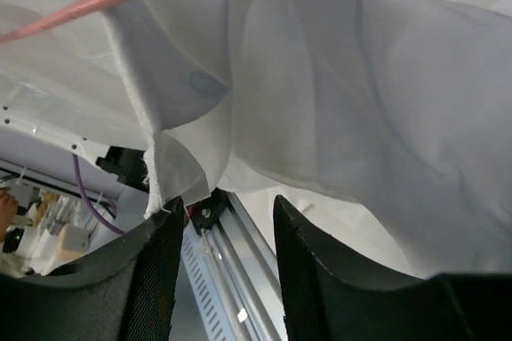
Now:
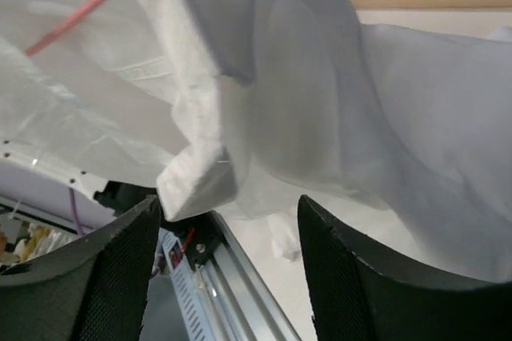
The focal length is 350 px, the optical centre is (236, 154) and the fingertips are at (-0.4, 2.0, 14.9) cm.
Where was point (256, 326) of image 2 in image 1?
[260, 286]
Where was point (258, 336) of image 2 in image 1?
[261, 295]
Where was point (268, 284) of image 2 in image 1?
[272, 247]
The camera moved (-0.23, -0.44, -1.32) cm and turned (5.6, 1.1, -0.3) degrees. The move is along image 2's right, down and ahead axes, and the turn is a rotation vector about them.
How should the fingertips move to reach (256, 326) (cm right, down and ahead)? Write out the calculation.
Match in image 1: (260, 286)
Lens distortion: small
Without the rotation = (260, 286) rotated by (-5.6, -1.1, 0.3) degrees = (253, 327)
Shift in x = 253 − 256 = -3 px, too small to triangulate
Depth ≈ 36.5 cm
Right of the camera ≈ 2.1 cm
Down from the camera ≈ 18.1 cm
Offset = (right, down, depth) − fingertips = (2.1, 18.1, 36.5) − (-0.4, 2.0, 14.9) = (2.5, 16.1, 21.6) cm
Would the fingertips close on that exact spot? no
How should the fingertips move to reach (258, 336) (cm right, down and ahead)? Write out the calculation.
Match in image 1: (261, 295)
Lens distortion: small
Without the rotation = (261, 295) rotated by (-5.6, -1.1, 0.3) degrees = (254, 336)
Shift in x = 254 − 258 = -4 px, too small to triangulate
Depth ≈ 35.7 cm
Right of the camera = (x − centre x) × depth / focal length = (258 − 236) × 35.7 / 350 = 2.2 cm
Down from the camera = (y − centre y) × depth / focal length = (336 − 154) × 35.7 / 350 = 18.6 cm
Offset = (right, down, depth) − fingertips = (2.2, 18.6, 35.7) − (-0.4, 2.0, 14.9) = (2.6, 16.6, 20.8) cm
Would the fingertips close on that exact spot? no
